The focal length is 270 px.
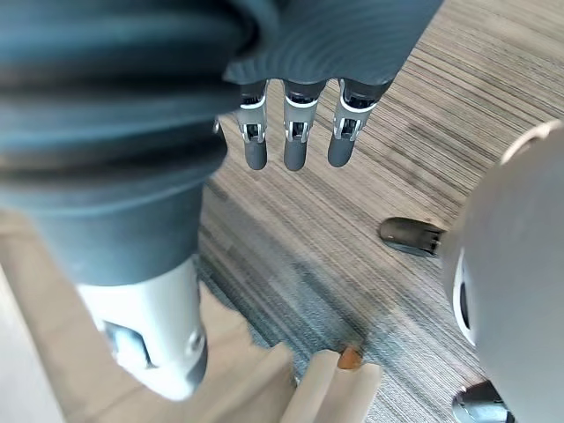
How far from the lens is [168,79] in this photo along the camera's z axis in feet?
0.162

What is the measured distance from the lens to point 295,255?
676 mm

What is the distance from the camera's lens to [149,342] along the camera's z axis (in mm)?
70

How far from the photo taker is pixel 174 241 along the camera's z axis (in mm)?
66

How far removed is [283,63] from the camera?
7.1 cm

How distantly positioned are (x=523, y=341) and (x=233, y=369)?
0.354m

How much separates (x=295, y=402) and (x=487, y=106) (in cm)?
65.2

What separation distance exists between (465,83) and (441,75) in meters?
0.051

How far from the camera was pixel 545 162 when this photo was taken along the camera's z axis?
15.2cm

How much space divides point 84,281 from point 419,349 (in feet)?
2.113

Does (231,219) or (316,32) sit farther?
(231,219)

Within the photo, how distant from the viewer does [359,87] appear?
107 millimetres

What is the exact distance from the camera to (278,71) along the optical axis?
74mm

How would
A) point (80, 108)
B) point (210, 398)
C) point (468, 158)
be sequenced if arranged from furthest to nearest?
point (468, 158) → point (210, 398) → point (80, 108)

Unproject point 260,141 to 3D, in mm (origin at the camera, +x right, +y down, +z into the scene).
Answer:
(-9, -49, 162)

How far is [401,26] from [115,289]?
0.309ft

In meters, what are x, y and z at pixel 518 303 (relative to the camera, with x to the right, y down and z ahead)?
(0.144, 0.048, 0.155)

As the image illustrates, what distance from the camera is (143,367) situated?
7.3cm

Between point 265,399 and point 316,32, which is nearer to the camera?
point 316,32

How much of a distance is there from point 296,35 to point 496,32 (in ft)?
2.420

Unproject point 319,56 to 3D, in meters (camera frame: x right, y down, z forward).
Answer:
(0.012, -0.044, 0.071)

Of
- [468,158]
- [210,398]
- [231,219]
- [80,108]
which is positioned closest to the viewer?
[80,108]

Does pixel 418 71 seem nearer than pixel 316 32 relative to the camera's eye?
No
